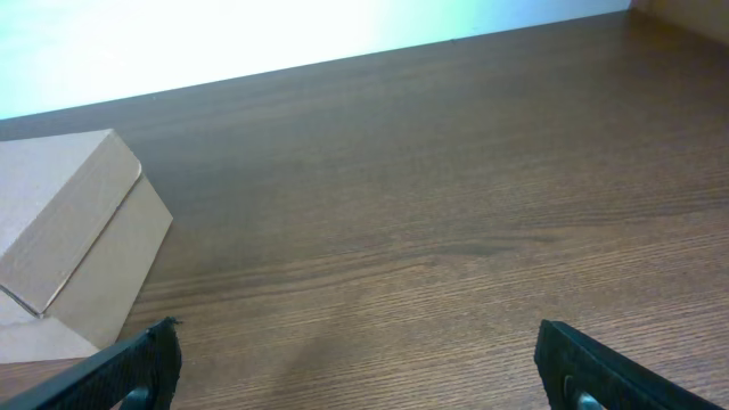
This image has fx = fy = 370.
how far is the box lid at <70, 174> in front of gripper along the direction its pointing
about 5.9 inches
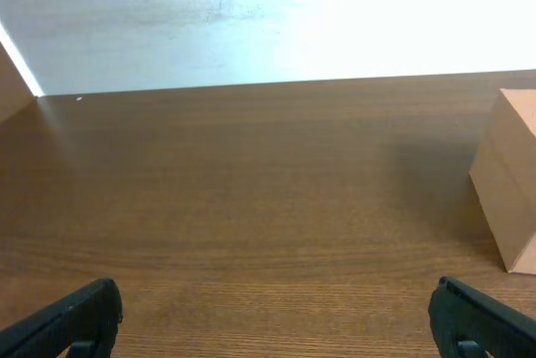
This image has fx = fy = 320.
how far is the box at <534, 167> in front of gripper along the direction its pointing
about 5.7 inches
